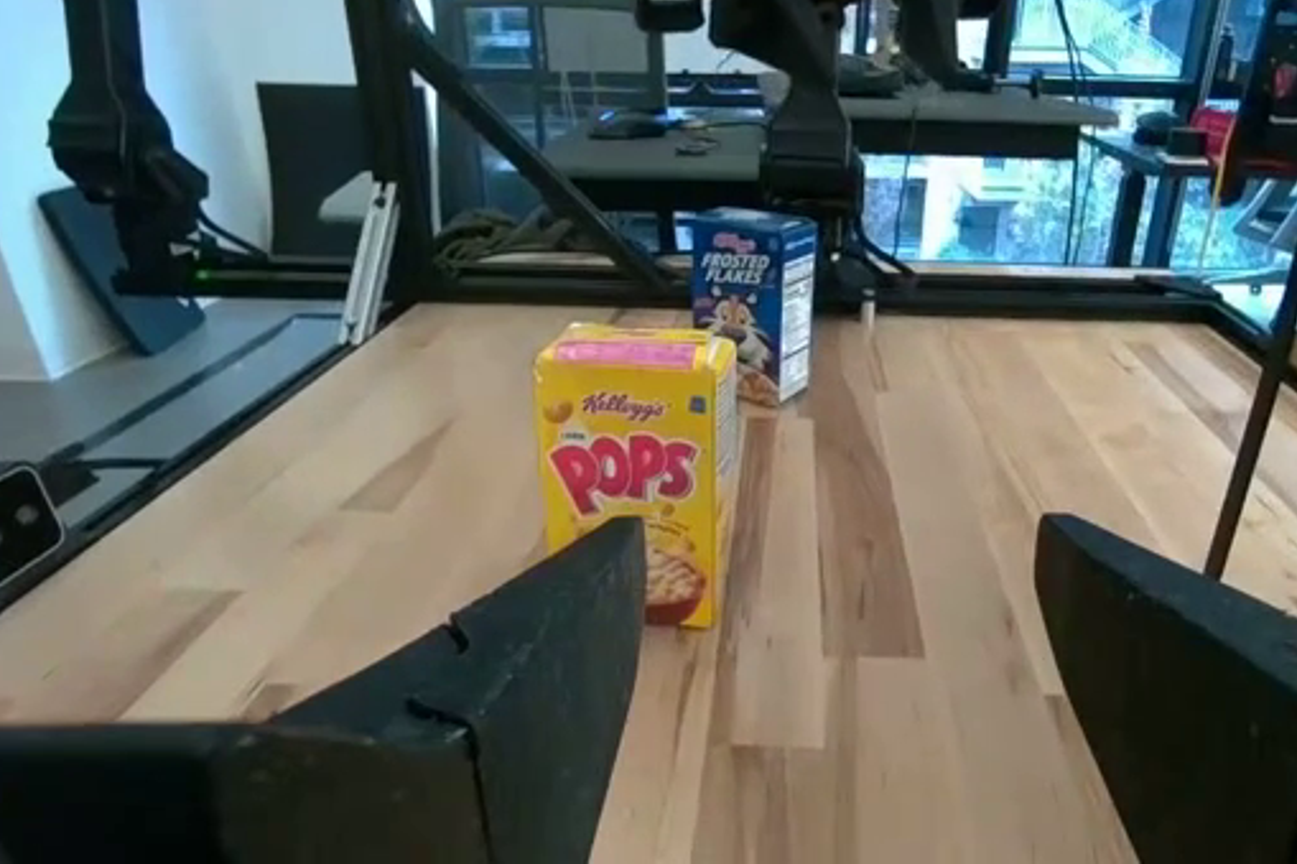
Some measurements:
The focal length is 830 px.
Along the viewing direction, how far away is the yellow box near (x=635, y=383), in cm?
Roughly 32.1 cm.
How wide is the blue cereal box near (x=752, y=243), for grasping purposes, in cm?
8.1 cm
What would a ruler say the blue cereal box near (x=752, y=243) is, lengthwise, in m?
0.127 m.
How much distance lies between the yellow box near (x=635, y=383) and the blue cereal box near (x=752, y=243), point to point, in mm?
It's about 242 mm.
